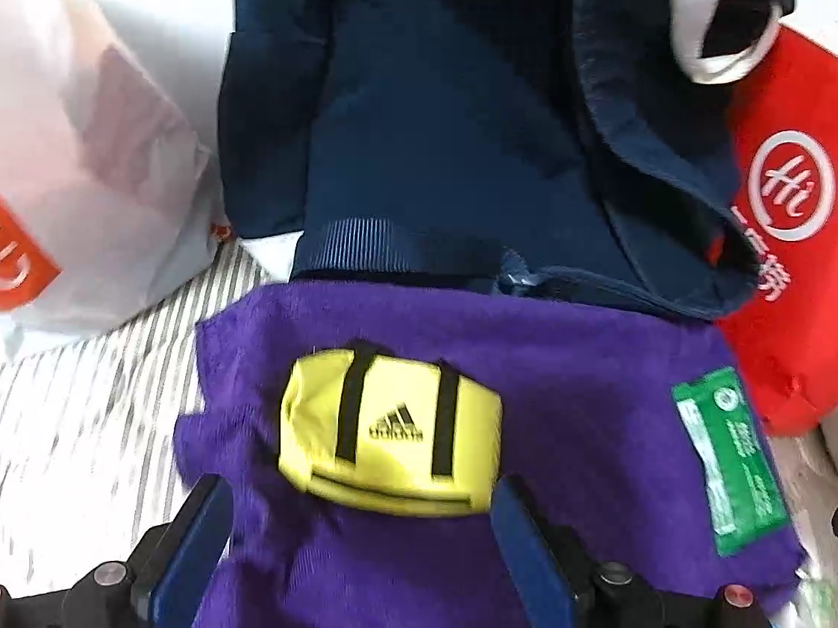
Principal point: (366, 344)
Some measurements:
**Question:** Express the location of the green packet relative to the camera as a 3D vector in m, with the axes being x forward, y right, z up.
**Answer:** [0.206, 0.239, -0.102]

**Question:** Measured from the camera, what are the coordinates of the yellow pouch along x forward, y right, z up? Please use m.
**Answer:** [0.221, 0.007, -0.034]

